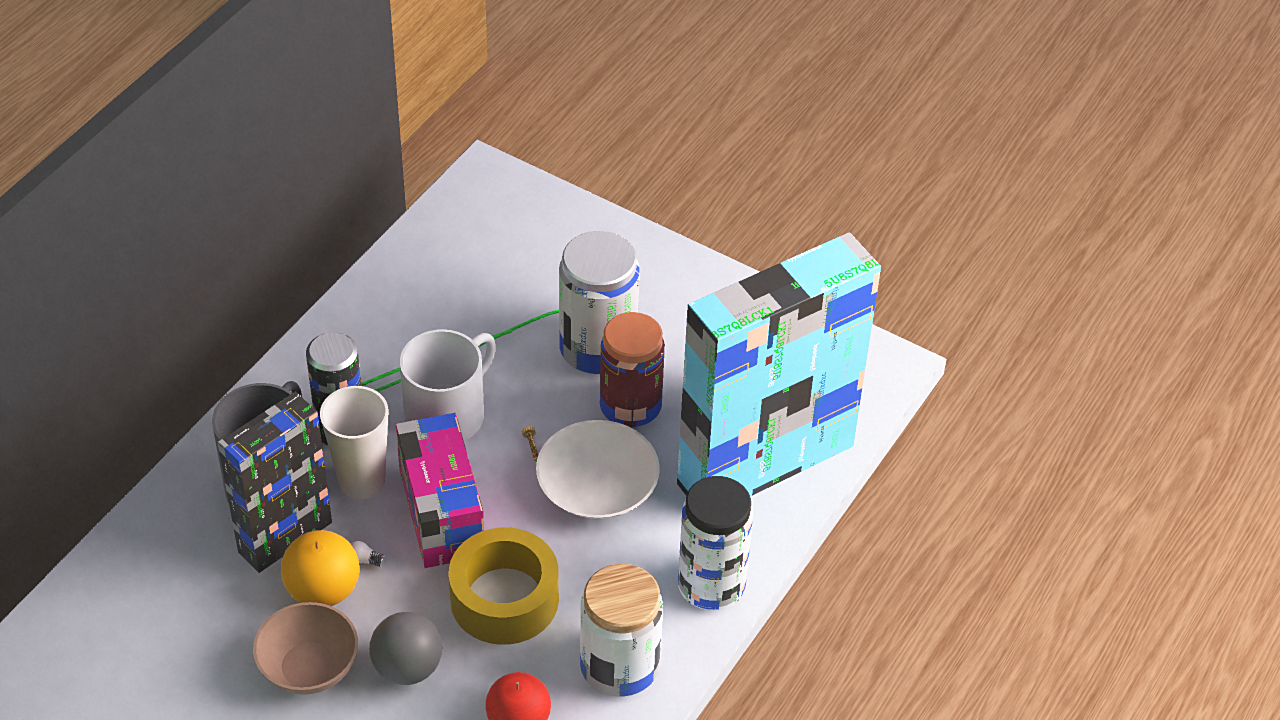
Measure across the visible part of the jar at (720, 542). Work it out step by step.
Physical size ≈ 6.7 cm
Edges: (680, 540), (749, 545)
Size in pixels = √((749 − 680)² + (545 − 540)²) = 69 px
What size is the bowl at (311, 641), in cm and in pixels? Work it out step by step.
Physical size ≈ 9.6 cm
Edges: (271, 682), (341, 612)
Size in pixels = √((341 − 271)² + (682 − 612)²) = 99 px
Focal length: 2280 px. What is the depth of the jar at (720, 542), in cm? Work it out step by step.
Distance from the camera = focal length × physical size ÷ size in pixels = 2280 × 6.7 ÷ 69 = 221.4 cm
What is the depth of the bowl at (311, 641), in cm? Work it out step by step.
Distance from the camera = focal length × physical size ÷ size in pixels = 2280 × 9.6 ÷ 99 = 221.1 cm
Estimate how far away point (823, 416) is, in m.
2.364
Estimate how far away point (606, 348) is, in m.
2.378
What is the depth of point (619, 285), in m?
2.399
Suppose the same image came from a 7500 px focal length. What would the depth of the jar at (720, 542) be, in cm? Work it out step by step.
Distance from the camera = focal length × physical size ÷ size in pixels = 7500 × 6.7 ÷ 69 = 728.3 cm
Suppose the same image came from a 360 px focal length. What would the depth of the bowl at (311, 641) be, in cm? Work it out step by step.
Distance from the camera = focal length × physical size ÷ size in pixels = 360 × 9.6 ÷ 99 = 34.9 cm
